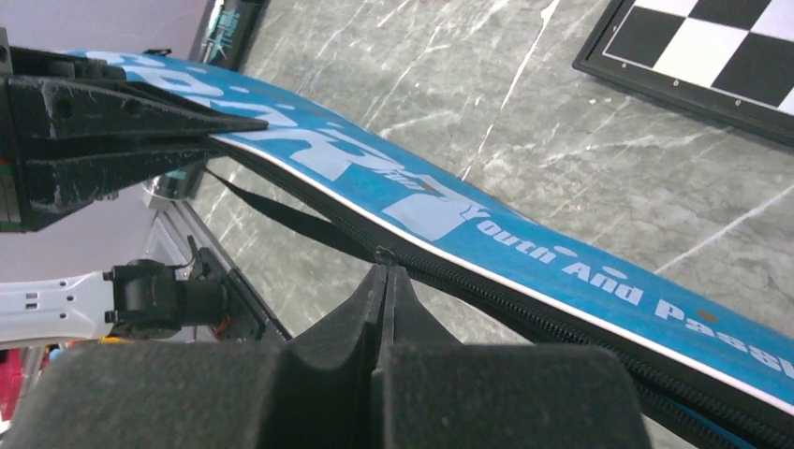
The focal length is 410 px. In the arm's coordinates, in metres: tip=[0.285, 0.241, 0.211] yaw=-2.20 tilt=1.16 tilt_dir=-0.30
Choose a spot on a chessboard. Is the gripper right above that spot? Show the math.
Chessboard: at (696, 51)
Spot straight below the gripper: (560, 284)
Gap right in the image ≈ 0.102 m
Gap up in the image ≈ 0.141 m
Image right, in the arm's axes = (cos(yaw), sin(yaw)) = (cos(-2.20), sin(-2.20)) = (-0.589, -0.808)
Image up, in the arm's axes = (-sin(yaw), cos(yaw)) = (0.808, -0.589)
Move = gap right * image right + gap up * image up = 0.102 * (-0.589, -0.808) + 0.141 * (0.808, -0.589) = (0.054, -0.165) m
New position = tip + move = (0.285, 0.241) + (0.054, -0.165) = (0.339, 0.076) m
Distance to move = sqrt(0.054^2 + (-0.165)^2) = 0.174 m
Lined up (within 0.02 m)? 0.174 >= 0.02, so no
